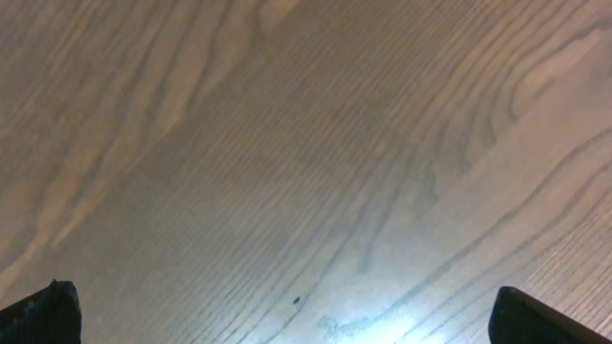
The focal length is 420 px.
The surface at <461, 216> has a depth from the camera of 328 millimetres.
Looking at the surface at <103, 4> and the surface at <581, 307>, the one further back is the surface at <581, 307>.
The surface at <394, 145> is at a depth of 318 millimetres.
